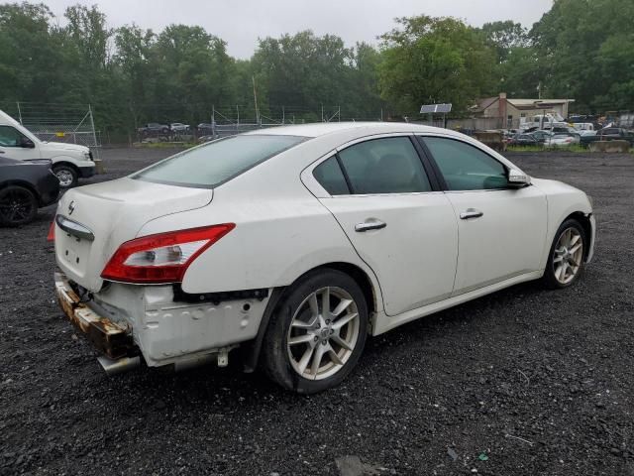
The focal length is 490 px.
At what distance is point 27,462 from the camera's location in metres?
2.29

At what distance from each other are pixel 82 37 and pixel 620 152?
63623 mm

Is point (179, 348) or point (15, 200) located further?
point (15, 200)

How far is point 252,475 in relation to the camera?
7.24 ft

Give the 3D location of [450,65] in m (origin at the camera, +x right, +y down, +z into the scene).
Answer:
(10.24, -13.21, 37.66)

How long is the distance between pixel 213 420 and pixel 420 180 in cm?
202

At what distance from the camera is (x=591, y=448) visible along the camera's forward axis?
236 cm

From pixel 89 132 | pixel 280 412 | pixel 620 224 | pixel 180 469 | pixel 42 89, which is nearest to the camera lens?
pixel 180 469

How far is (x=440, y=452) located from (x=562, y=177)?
14.3 m

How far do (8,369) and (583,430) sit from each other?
344cm

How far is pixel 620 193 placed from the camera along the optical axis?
35.9 ft

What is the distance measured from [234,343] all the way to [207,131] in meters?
39.8

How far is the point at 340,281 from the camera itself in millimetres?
2781

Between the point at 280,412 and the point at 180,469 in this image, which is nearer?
the point at 180,469

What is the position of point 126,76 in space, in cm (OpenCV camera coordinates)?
(-2358, -1990, 6056)

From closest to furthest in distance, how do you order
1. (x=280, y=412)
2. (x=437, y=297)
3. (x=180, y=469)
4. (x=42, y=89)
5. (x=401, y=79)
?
(x=180, y=469)
(x=280, y=412)
(x=437, y=297)
(x=401, y=79)
(x=42, y=89)

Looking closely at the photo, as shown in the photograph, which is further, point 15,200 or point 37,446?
point 15,200

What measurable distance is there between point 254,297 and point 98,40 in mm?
71701

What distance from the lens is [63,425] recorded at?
257 cm

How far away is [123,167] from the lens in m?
20.2

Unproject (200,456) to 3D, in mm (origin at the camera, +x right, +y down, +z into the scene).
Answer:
(-551, 1035, 2320)

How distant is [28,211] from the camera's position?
26.9ft

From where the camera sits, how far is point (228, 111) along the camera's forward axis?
5097 centimetres
